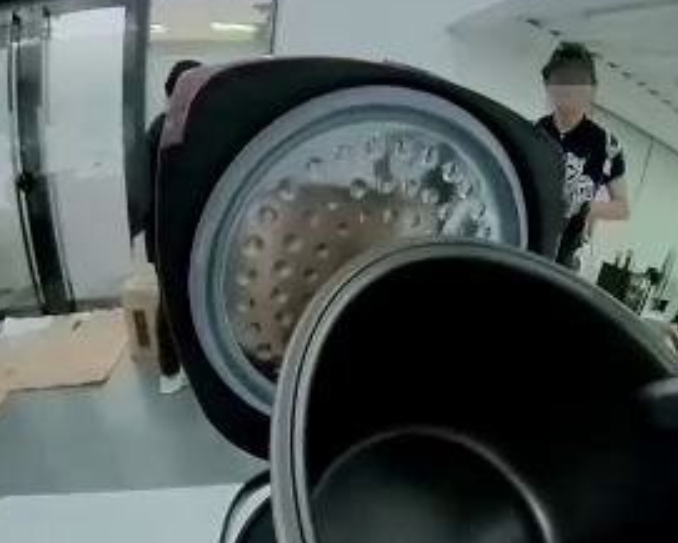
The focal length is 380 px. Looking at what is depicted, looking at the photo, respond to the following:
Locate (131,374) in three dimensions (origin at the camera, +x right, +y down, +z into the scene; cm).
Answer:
(-124.9, 54.5, 204.6)

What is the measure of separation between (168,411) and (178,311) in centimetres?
188.5

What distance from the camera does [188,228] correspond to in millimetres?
184

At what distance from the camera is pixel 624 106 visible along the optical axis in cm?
333.5

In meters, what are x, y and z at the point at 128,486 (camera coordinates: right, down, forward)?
(-0.901, 0.833, 1.275)

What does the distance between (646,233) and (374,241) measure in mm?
5131

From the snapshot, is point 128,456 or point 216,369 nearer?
point 216,369

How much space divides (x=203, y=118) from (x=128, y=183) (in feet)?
9.890

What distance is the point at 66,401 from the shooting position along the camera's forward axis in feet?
5.752

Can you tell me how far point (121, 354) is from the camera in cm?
224.3

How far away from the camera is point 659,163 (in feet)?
12.113

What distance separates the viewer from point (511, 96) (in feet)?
9.896

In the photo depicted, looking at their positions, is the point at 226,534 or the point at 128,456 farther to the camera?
the point at 128,456

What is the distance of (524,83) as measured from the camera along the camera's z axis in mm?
3009

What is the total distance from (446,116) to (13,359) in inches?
117.09

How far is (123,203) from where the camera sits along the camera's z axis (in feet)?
8.978

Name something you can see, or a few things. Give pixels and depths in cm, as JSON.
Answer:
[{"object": "inner pot", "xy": [576, 474], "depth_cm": 14.5}]

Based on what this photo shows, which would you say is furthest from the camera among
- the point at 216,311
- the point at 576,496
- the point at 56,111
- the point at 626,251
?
the point at 626,251
